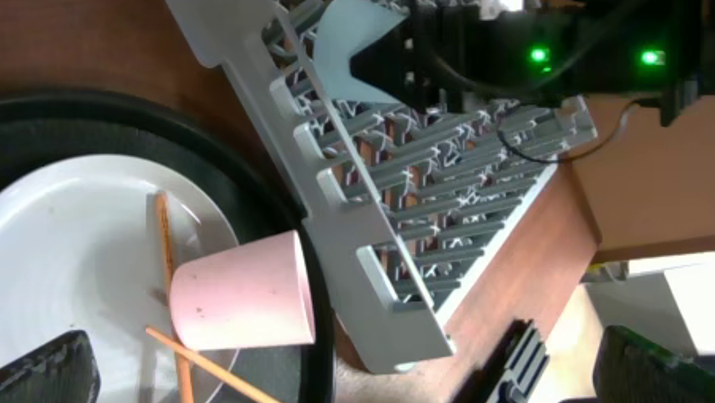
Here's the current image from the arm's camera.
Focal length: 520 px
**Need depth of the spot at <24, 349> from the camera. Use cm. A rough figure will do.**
Roughly 30 cm from the viewpoint.

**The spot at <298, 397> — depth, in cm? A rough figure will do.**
Close to 43 cm.

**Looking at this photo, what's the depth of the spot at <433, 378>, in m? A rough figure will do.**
Its depth is about 0.55 m.

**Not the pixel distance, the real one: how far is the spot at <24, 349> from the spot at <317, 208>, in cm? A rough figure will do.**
Best guess: 22 cm.

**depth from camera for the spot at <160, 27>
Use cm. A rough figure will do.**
The camera is 41 cm from the spot at <160, 27>.

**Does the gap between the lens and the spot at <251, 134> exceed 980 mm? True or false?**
False

